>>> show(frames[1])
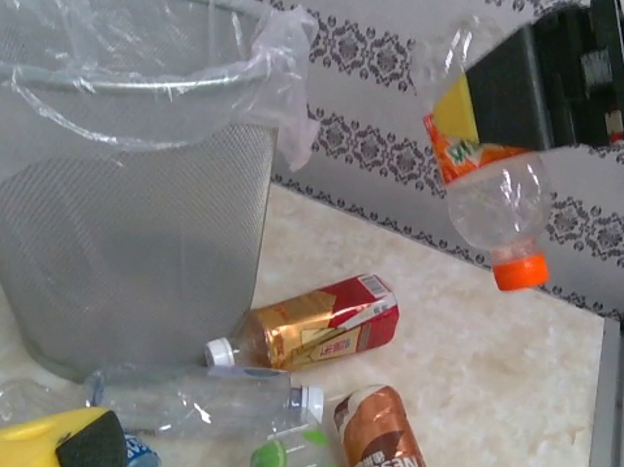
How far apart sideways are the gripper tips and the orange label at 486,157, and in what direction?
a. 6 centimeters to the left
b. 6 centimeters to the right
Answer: b.
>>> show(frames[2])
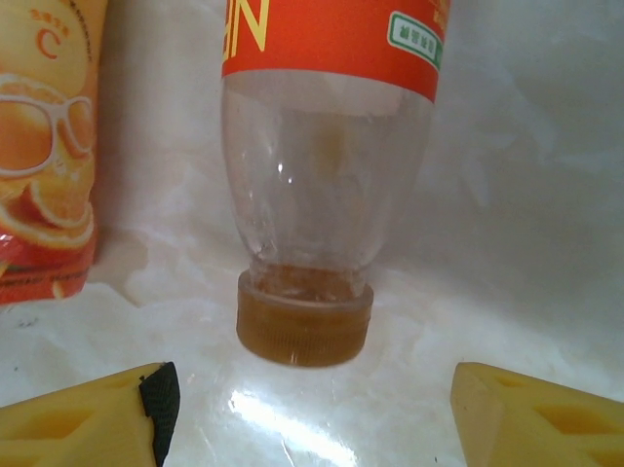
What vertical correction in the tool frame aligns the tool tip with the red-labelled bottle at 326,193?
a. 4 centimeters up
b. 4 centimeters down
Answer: a.
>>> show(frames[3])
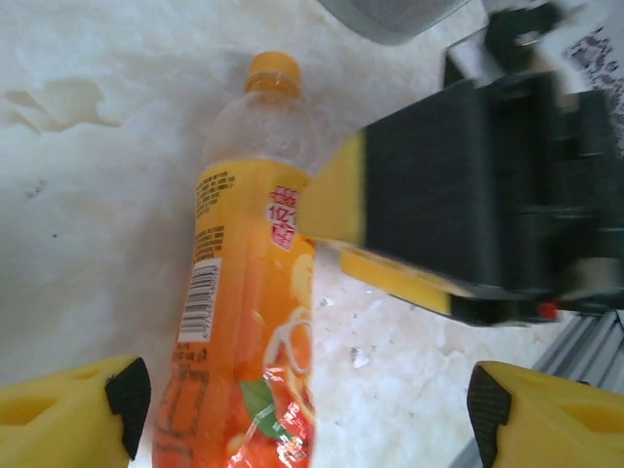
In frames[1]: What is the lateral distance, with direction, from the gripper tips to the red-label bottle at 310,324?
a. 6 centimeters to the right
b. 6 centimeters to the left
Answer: b.
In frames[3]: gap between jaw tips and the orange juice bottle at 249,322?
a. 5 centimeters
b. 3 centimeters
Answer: a.
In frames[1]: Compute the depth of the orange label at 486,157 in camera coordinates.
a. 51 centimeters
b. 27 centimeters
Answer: b.
